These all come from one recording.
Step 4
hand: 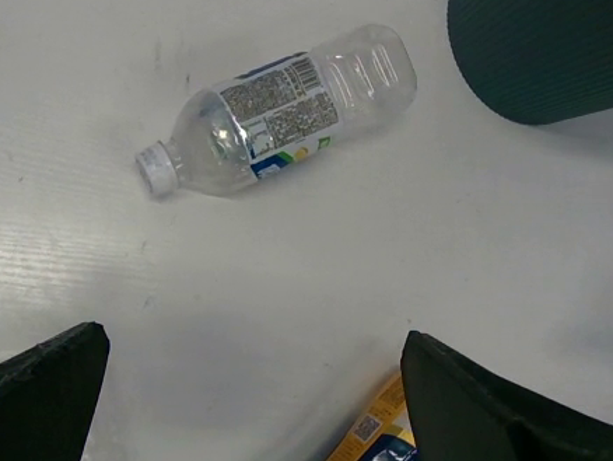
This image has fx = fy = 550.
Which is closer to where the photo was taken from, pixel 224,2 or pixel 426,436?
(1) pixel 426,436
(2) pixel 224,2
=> 1
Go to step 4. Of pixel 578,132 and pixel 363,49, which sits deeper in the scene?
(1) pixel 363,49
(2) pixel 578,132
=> 2
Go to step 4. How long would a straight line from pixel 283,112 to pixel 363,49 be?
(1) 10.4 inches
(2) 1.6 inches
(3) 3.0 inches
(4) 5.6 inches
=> 3
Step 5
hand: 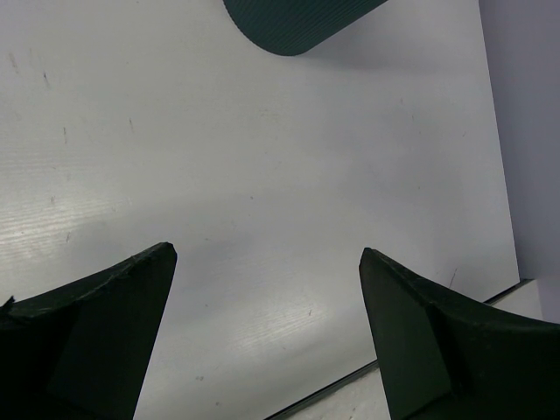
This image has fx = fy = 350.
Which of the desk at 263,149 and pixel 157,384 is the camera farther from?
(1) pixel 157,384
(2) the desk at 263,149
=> 2
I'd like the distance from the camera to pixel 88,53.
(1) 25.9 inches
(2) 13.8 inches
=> 2
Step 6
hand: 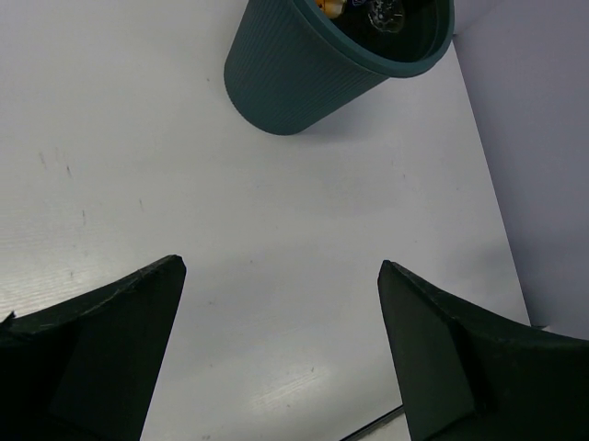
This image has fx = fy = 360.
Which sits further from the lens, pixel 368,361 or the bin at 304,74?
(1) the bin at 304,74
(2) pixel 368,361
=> 2
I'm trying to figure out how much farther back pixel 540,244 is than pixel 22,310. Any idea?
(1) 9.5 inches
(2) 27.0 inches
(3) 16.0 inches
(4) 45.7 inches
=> 3
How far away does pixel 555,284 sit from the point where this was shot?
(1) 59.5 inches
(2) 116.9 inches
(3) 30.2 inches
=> 3
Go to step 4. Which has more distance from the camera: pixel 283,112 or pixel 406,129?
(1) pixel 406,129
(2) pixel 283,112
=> 1
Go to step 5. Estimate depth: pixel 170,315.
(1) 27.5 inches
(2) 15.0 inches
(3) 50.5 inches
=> 2
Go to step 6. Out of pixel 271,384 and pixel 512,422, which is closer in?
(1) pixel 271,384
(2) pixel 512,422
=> 2
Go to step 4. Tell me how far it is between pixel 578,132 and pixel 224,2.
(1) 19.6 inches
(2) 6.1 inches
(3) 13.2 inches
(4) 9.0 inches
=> 3
